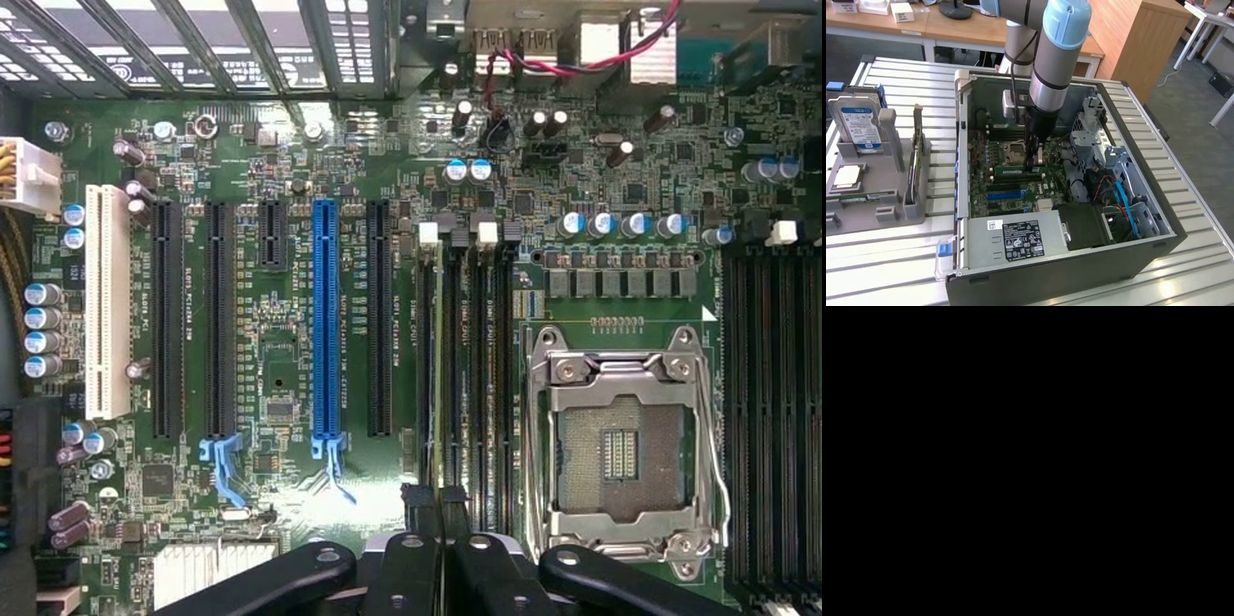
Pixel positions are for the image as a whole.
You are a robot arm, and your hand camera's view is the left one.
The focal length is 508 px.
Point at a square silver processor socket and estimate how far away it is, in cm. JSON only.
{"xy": [625, 442], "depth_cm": 20.1}
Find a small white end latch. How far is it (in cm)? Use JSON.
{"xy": [428, 231], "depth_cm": 18.4}
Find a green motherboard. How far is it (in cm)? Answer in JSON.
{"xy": [276, 348], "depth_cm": 19.9}
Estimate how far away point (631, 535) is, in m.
0.20
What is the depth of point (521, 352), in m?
0.20
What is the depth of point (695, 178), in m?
0.21
